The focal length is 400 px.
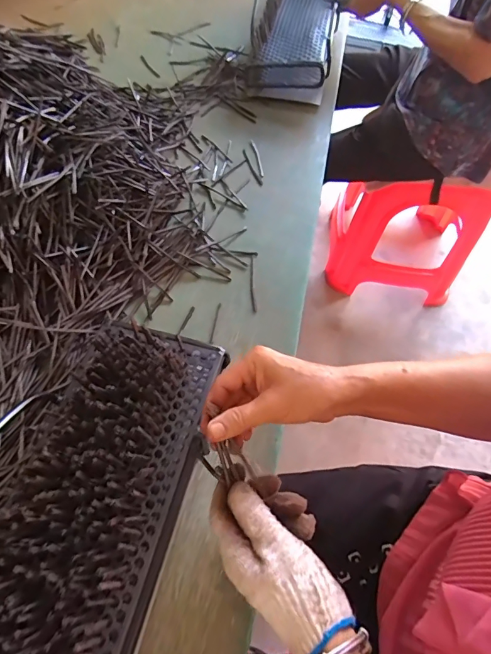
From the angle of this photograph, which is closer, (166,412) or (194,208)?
(166,412)

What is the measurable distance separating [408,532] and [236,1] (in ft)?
4.033

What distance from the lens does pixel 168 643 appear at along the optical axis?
38.2cm

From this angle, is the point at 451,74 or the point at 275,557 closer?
the point at 275,557

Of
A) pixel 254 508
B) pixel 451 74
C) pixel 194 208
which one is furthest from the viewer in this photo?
pixel 451 74

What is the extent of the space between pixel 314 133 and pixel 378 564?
705 millimetres

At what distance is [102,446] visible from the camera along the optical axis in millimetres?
363

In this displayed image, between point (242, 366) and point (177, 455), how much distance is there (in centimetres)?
11.0

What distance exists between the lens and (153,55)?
87.0 centimetres

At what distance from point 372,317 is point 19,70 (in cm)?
105.5

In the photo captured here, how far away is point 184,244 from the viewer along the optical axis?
0.596 meters

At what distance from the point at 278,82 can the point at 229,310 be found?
0.510 m

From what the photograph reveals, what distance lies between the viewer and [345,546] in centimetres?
45.7

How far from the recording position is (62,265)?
0.536 m

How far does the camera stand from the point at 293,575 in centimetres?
30.2

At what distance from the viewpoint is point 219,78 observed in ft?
2.634

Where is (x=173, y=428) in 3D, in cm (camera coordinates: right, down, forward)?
(-6.8, 9.5, 39.7)

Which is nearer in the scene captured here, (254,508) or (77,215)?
(254,508)

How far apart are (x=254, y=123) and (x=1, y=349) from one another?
590 mm

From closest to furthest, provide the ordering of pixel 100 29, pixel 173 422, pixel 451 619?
1. pixel 451 619
2. pixel 173 422
3. pixel 100 29

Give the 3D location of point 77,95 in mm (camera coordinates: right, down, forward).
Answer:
(-259, -360, 599)

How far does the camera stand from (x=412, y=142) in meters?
0.820

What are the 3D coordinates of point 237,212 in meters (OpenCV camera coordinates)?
(-0.013, -0.190, 0.644)
